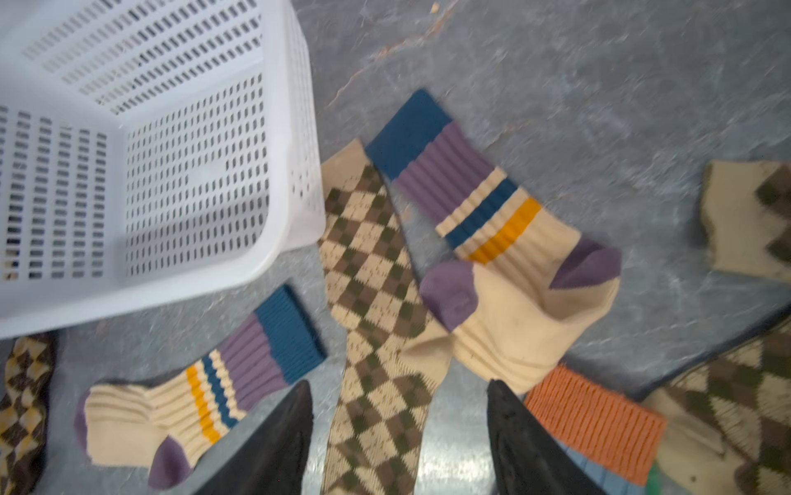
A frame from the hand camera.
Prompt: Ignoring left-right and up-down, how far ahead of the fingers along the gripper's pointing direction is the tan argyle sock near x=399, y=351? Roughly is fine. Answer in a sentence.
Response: The approach-axis offset between the TCP and the tan argyle sock near x=399, y=351 is 0.09 metres.

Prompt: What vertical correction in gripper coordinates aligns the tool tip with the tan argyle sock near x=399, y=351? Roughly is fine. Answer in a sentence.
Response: The gripper's vertical error to the tan argyle sock near x=399, y=351, expressed in its own frame, is 0.08 metres down.

